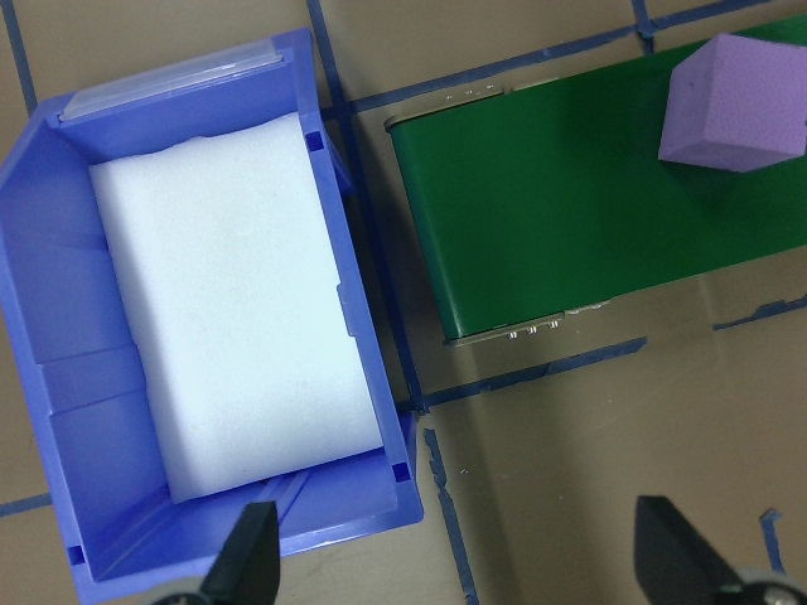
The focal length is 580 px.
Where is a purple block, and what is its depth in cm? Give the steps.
Location: (735, 119)
Edge pixels: (729, 169), (749, 38)
Apparent size = √((749 − 729)² + (169 − 38)²) = 133 px
Physical size ≈ 7.6 cm
Depth = focal length × physical size / apparent size = 580 × 7.6 / 133 = 33.1 cm
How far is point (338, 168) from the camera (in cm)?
37.3
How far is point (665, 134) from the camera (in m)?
0.380
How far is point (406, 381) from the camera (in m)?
0.460
